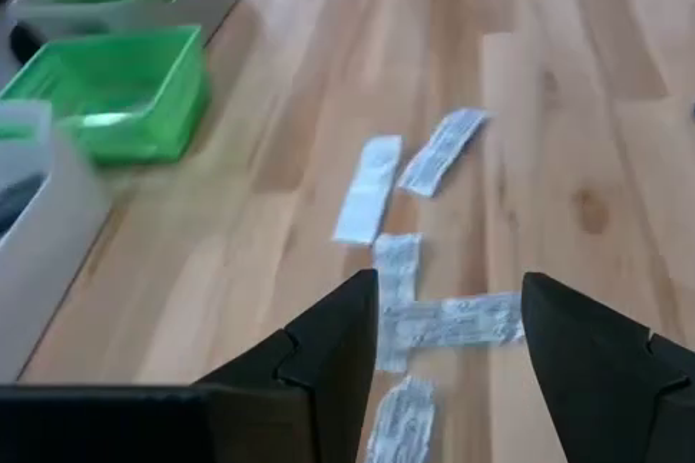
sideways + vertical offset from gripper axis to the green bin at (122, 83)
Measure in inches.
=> left 11.0in, up 1.1in
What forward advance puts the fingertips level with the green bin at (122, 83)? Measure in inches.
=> approximately 13.8in
